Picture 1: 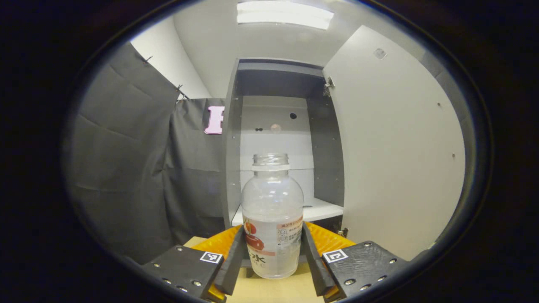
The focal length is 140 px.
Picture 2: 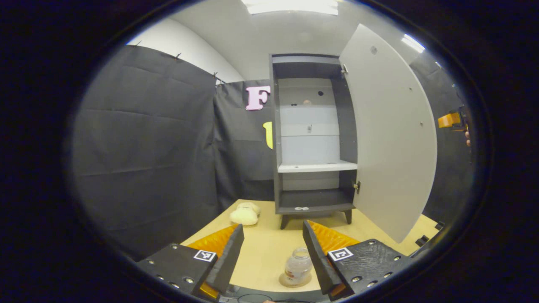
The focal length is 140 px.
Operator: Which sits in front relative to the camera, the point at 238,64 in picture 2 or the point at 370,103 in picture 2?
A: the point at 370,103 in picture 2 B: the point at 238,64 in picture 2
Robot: A
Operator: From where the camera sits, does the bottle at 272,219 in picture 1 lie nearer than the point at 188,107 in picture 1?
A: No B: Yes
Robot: B
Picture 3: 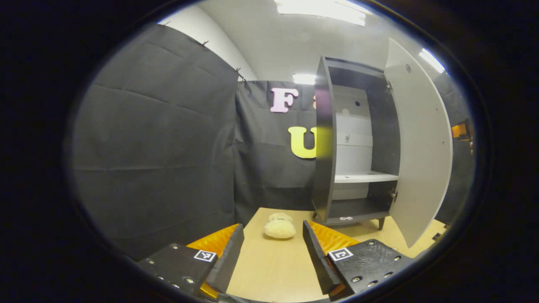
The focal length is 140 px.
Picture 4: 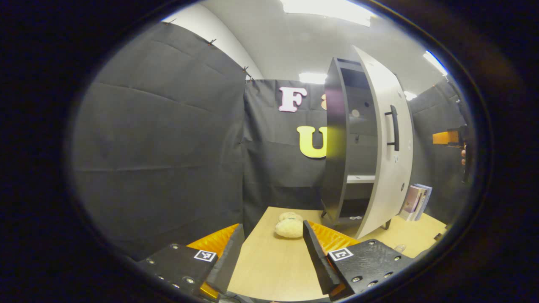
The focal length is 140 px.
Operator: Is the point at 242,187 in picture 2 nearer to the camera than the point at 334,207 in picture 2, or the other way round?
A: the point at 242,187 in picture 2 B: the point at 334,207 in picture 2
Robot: B
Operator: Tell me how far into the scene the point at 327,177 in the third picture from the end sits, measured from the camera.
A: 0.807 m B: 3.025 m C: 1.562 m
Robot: A
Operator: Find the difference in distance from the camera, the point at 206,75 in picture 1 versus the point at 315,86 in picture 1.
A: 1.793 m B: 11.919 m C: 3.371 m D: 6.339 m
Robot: A
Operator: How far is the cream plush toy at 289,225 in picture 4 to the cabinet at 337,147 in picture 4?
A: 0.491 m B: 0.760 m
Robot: A
